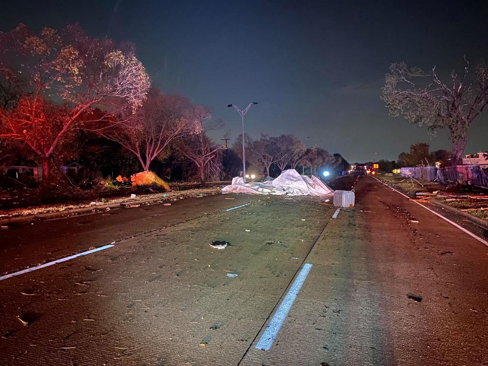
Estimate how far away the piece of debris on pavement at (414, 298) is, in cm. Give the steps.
Endpoints: (406, 294), (422, 300)
Physical span ≈ 23.9 cm
Apparent span = √((422 − 406)² + (300 − 294)²) = 17 px
Focal length ≈ 330 px
Depth = focal length × physical span ÷ apparent span = 330 × 23.9 ÷ 17 = 463.9 cm
